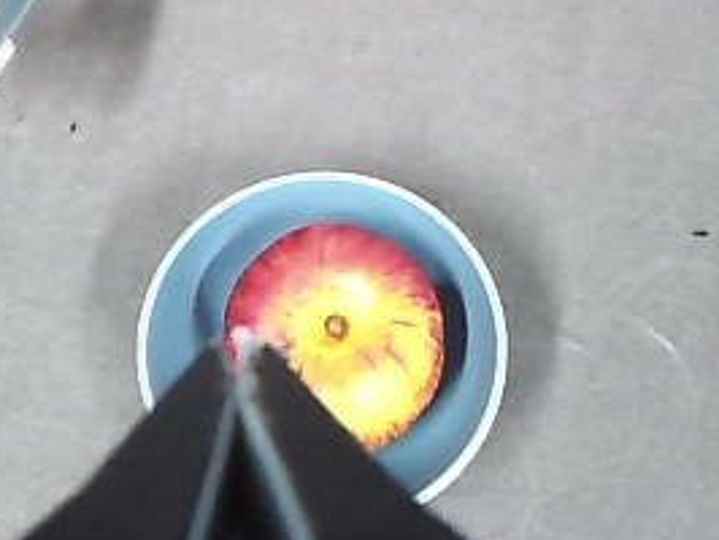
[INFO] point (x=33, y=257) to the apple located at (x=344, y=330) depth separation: 7.6 centimeters
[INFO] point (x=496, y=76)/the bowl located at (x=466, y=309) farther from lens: point (x=496, y=76)
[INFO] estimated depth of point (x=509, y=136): 48.6 centimeters
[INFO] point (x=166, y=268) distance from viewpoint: 42.8 centimeters
